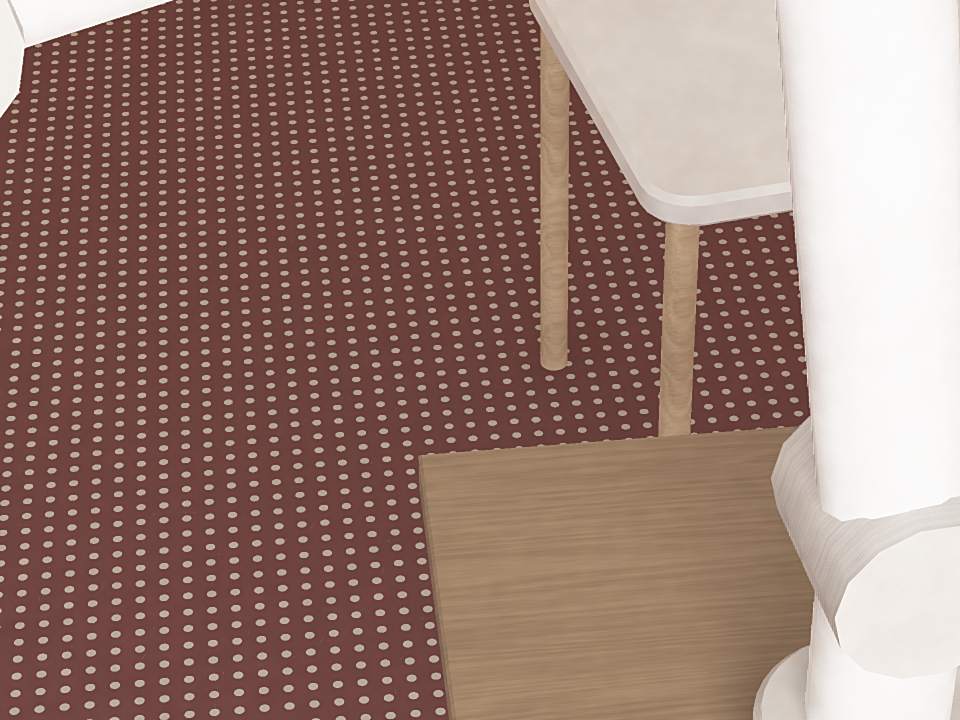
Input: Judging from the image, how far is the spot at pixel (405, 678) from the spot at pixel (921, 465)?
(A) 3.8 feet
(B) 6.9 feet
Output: A
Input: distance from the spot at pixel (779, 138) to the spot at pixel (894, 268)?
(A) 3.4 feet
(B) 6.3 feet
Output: A
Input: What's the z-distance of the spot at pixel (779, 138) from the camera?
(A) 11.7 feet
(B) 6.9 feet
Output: B
